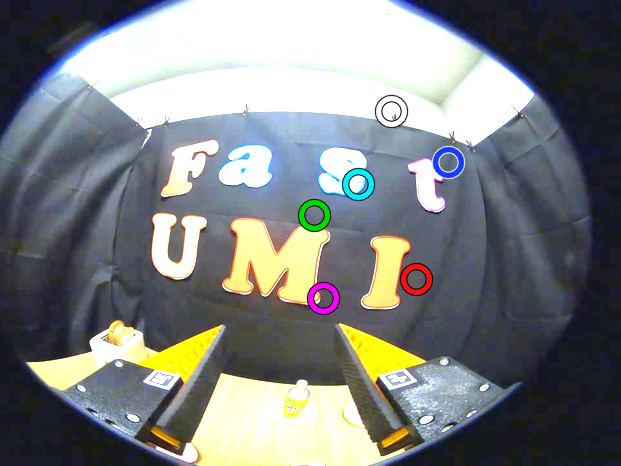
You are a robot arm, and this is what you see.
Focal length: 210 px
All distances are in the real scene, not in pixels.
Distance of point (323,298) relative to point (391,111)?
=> Approximately 1.153 m.
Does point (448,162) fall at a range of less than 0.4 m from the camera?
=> No.
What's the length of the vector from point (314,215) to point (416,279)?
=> Approximately 0.496 m.
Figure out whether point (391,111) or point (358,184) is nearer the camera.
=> Point (358,184).
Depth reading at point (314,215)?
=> Approximately 0.795 m.
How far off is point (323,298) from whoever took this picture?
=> Approximately 0.742 m.
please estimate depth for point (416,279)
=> Approximately 0.753 m.
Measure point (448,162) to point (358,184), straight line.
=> Approximately 0.547 m.
